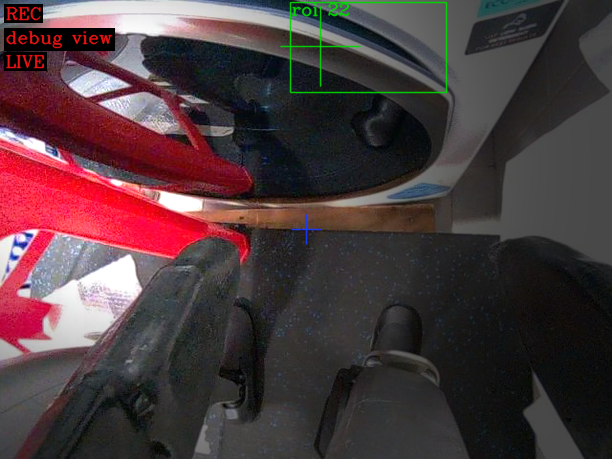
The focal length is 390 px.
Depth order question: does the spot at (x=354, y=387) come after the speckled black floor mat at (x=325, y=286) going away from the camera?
No
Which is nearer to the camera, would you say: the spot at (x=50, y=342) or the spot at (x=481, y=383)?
The spot at (x=481, y=383)
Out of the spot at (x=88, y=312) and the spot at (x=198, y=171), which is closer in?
The spot at (x=198, y=171)
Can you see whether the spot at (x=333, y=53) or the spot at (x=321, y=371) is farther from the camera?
The spot at (x=321, y=371)
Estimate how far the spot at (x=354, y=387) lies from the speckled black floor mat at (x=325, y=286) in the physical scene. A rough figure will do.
~38 cm
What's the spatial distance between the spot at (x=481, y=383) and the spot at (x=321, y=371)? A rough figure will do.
~24 cm
